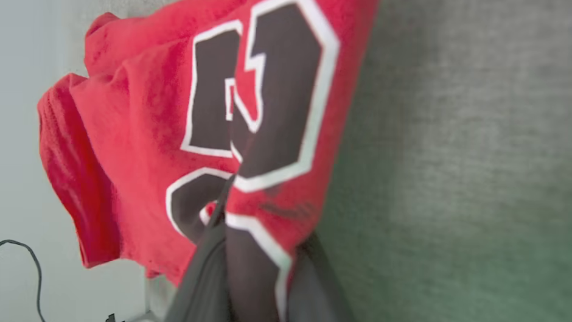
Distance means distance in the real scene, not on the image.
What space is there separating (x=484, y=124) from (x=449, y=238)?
0.105 ft

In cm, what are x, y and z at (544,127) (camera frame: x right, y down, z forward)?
(5.6, -0.7, 6.8)

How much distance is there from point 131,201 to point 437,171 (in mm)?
142

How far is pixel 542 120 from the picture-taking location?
0.224 ft

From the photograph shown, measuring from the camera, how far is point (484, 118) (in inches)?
2.97

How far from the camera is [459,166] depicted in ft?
0.265

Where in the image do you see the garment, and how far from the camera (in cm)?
(140, 114), 12.1 cm

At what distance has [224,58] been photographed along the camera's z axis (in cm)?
10.4

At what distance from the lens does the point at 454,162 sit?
0.081 metres

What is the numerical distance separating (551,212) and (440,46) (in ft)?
0.152

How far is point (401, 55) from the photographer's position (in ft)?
0.279

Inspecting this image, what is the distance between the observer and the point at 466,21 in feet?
0.244

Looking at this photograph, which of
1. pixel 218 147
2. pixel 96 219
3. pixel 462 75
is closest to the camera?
pixel 462 75

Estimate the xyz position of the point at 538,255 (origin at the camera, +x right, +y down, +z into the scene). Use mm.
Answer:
(59, 22, 73)

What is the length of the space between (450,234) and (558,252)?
2.2cm

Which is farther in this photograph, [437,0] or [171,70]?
[171,70]

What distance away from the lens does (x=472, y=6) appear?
0.239 ft
